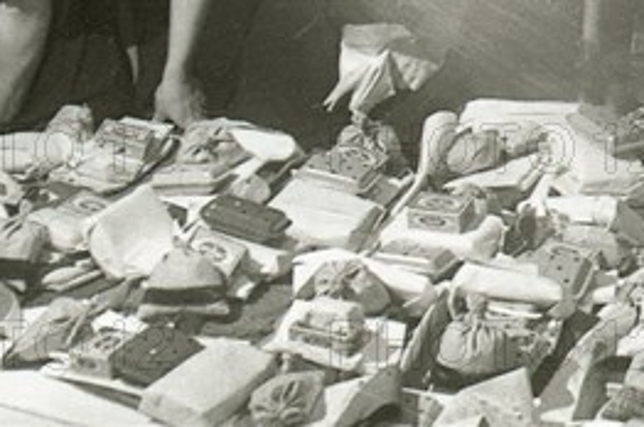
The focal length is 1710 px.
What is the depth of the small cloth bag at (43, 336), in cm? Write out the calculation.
Endpoints: (4, 358), (92, 305)
True size ≈ 17.3 cm
Size in the image = sqrt((92 - 4)^2 + (358 - 305)^2) = 103 px
Depth = focal length * true size / size in the image = 1710 * 17.3 / 103 = 287.2 cm
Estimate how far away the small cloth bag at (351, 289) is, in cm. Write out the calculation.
Endpoints: (307, 280), (391, 303)
True size ≈ 15.4 cm
Size in the image = sqrt((391 - 307)^2 + (303 - 280)^2) = 87 px
Depth = focal length * true size / size in the image = 1710 * 15.4 / 87 = 302.7 cm
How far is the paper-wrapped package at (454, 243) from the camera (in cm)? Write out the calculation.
Endpoints: (380, 241), (504, 237)
True size ≈ 23.1 cm
Size in the image = sqrt((504 - 380)^2 + (241 - 237)^2) = 124 px
Depth = focal length * true size / size in the image = 1710 * 23.1 / 124 = 318.6 cm
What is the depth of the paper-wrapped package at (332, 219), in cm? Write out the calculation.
Endpoints: (269, 202), (371, 236)
True size ≈ 20.7 cm
Size in the image = sqrt((371 - 269)^2 + (236 - 202)^2) = 108 px
Depth = focal length * true size / size in the image = 1710 * 20.7 / 108 = 327.8 cm
